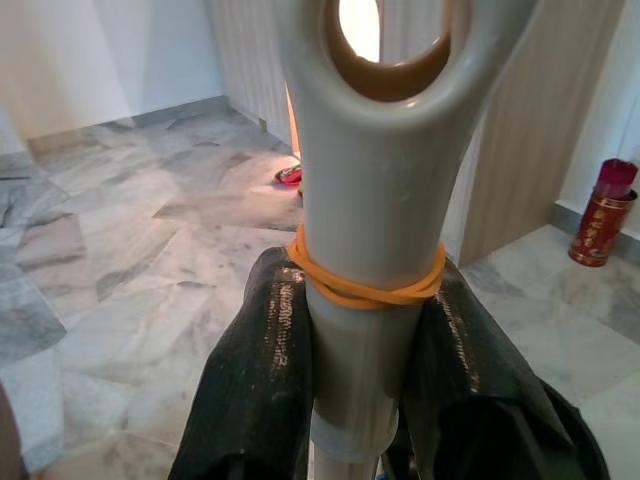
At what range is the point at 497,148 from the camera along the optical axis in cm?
100.7

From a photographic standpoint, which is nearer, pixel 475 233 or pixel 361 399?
pixel 361 399

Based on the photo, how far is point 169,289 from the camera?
1.206 m

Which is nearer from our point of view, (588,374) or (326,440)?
(326,440)

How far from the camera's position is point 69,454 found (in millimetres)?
851

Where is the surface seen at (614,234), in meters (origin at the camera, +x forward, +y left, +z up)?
(1.114, -0.807, 0.010)

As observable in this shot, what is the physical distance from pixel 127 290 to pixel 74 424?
0.409 meters

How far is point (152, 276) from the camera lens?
4.121 ft

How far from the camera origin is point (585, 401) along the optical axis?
85.7cm

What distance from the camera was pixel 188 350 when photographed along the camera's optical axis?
3.368 feet

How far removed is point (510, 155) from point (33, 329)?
136.3cm

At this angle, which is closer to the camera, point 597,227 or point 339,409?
point 339,409

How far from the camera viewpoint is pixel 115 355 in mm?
1029

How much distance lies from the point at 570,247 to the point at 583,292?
0.171 metres

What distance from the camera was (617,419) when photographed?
2.717ft

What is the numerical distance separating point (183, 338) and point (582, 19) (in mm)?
1231

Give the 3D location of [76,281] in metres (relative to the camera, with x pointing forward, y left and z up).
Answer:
(1.260, 0.762, -0.135)

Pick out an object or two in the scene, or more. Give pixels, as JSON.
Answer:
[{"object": "grey broom handle", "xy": [370, 200]}]
